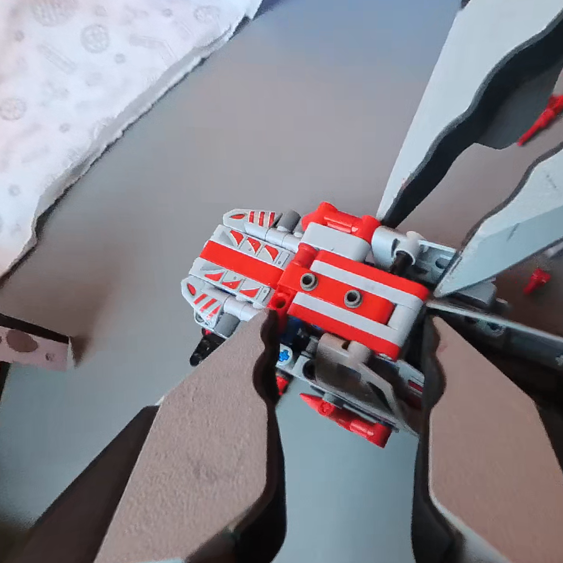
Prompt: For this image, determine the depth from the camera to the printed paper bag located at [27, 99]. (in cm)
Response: 33.8 cm

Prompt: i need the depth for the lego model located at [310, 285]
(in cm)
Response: 13.8 cm

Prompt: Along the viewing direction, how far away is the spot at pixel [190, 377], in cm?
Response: 10.4 cm

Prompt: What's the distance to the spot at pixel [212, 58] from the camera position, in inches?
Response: 13.2 in

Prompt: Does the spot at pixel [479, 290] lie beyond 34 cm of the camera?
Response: nope

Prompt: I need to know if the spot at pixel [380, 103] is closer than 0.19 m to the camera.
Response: nope

